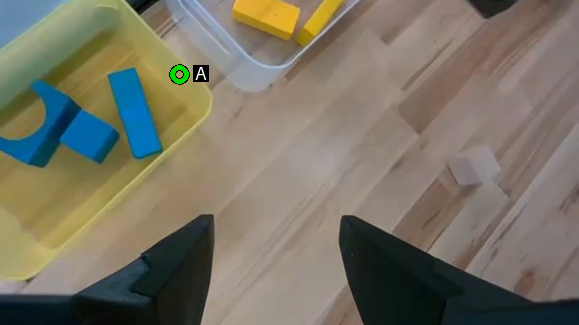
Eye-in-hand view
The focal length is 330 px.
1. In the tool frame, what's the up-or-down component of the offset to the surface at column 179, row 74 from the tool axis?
Up by 0.040m.
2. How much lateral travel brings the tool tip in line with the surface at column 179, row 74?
Left by 0.069m.
